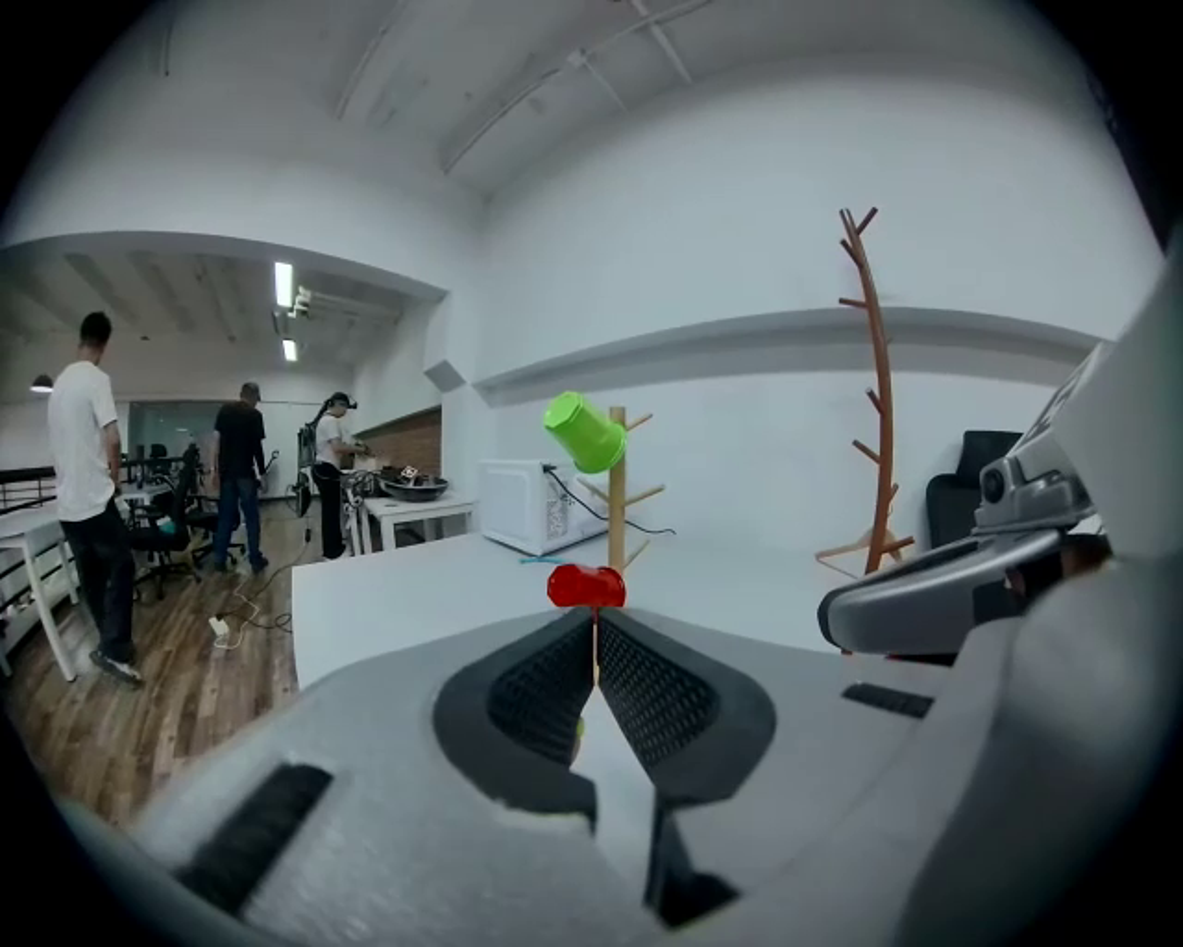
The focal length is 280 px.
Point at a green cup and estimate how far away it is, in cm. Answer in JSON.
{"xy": [594, 439], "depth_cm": 28.4}
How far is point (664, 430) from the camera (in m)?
1.093
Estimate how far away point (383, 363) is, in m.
3.256
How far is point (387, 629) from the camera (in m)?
0.351
